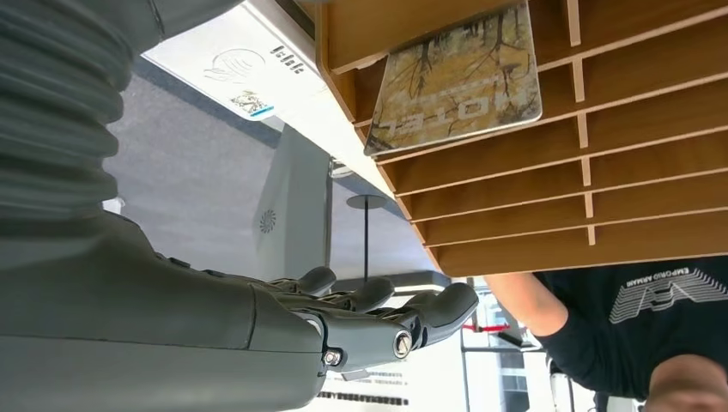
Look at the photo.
Seen from the camera, the room key card at (458, 76) lies at a depth of five inches.
The camera sees the box at (515, 154) at a depth of seven inches.
The range from the camera to the surface at (549, 154) is seven inches.
Looking through the camera, the surface at (689, 106) is about six inches away.
The surface at (458, 42) lies at roughly five inches from the camera.
By my estimate, the surface at (559, 79) is six inches from the camera.
